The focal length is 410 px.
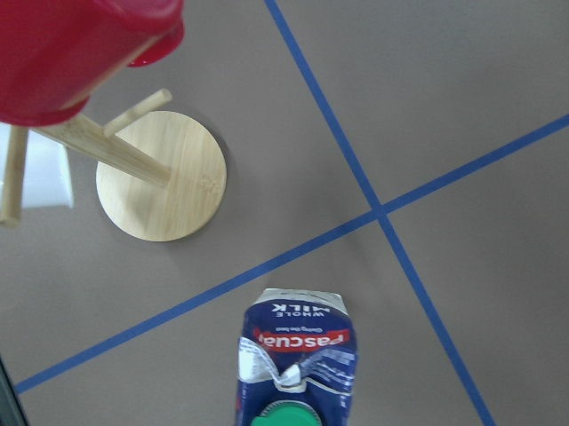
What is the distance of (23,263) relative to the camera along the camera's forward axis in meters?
0.41

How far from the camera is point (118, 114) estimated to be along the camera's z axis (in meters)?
0.42

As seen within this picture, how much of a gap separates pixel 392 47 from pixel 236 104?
165 millimetres

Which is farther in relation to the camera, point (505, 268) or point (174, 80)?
point (174, 80)

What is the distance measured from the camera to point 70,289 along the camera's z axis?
15.94 inches

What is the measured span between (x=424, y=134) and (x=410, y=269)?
0.13m

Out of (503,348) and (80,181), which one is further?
(80,181)

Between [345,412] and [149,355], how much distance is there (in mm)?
259

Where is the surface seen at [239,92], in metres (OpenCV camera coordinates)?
(-0.045, -0.123, 0.412)

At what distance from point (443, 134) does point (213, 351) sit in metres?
0.30

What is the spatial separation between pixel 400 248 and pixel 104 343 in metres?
0.30

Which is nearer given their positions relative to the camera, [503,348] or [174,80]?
[503,348]

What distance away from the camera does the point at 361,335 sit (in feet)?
1.27

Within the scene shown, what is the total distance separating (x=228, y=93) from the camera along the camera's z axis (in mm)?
413

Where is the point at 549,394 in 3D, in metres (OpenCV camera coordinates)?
(0.242, 0.164, 0.375)

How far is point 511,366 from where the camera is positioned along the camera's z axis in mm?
378

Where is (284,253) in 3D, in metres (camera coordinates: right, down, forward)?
(-0.001, 0.036, 0.397)

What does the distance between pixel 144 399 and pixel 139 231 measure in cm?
16.1

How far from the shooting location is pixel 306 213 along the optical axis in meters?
0.40

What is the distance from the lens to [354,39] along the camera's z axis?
0.41 meters

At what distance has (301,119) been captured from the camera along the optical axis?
0.41 m
